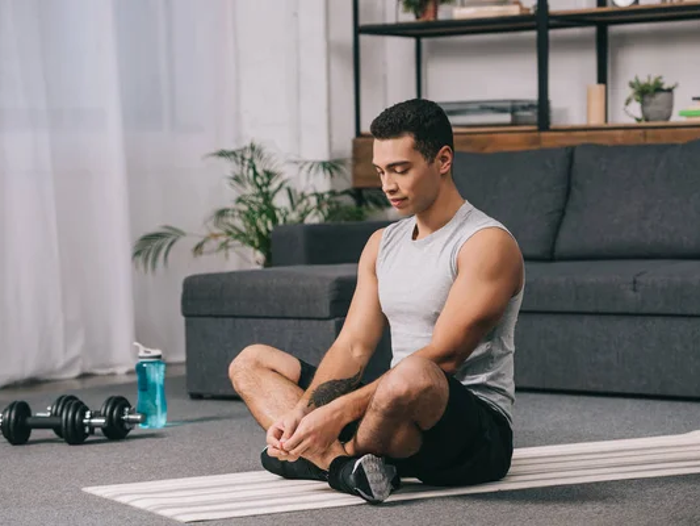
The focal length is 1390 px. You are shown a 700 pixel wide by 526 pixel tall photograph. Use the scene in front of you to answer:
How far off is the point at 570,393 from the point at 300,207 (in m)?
2.12

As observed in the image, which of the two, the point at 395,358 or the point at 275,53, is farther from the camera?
the point at 275,53

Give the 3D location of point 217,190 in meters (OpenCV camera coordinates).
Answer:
(-0.60, -0.33, 6.27)

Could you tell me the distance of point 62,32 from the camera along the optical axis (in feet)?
17.9

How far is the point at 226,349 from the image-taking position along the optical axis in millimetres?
4615

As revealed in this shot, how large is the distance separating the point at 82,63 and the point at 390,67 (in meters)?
1.62

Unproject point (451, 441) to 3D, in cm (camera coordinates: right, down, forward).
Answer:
(20, 36, 280)

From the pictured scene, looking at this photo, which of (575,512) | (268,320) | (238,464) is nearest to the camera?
(575,512)

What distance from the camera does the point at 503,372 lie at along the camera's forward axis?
2.97m

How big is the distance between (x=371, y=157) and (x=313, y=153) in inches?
14.2

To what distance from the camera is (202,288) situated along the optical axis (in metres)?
4.68

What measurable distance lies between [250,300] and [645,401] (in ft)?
4.30

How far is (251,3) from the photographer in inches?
253

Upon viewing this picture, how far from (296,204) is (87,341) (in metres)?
1.14

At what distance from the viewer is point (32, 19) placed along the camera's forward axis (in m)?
5.32

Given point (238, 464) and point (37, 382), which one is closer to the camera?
point (238, 464)

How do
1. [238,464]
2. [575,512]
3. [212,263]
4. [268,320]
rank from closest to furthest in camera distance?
[575,512]
[238,464]
[268,320]
[212,263]

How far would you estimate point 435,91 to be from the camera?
257 inches

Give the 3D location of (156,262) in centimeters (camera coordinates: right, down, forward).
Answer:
(-83, 0, 598)

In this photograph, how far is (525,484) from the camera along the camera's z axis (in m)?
2.99

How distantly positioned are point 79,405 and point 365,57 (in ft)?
10.3

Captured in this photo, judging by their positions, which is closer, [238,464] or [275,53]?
[238,464]

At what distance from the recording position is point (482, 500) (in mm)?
2852
